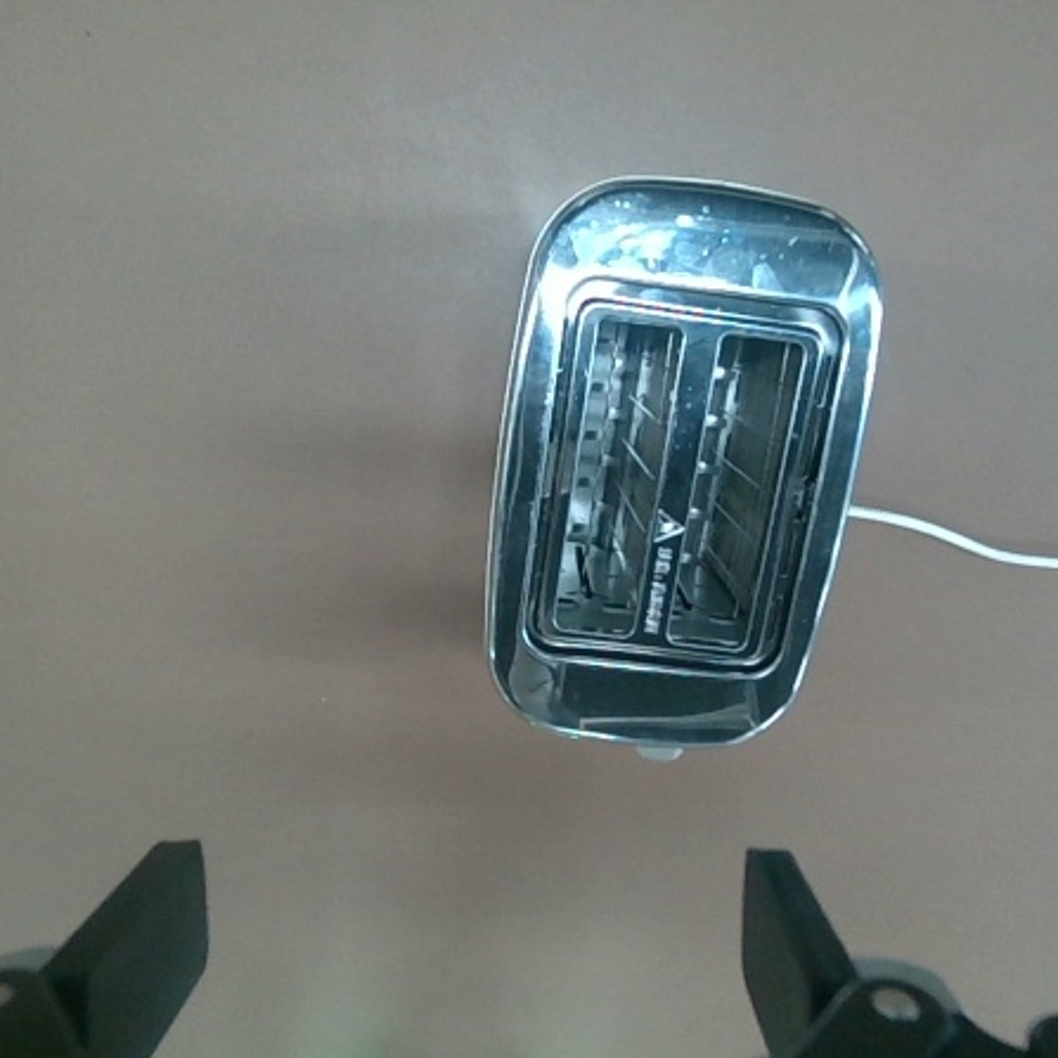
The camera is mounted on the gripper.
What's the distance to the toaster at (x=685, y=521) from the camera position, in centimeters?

~40.4 cm

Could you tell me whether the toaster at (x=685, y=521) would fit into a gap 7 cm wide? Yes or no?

No

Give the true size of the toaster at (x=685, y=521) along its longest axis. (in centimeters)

~24.9 cm

